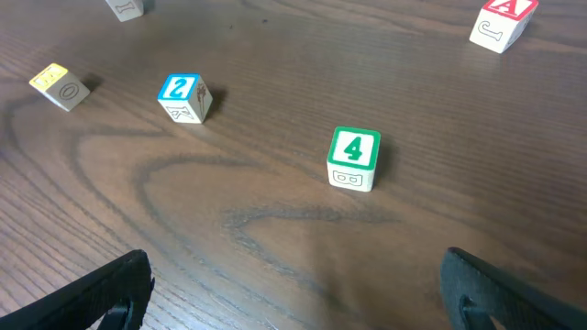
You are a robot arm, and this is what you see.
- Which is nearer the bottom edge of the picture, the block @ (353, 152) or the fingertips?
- The fingertips.
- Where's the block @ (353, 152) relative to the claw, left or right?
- Right.
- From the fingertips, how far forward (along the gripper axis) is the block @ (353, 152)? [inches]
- Approximately 4.0in.
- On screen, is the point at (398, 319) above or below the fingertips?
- Below.
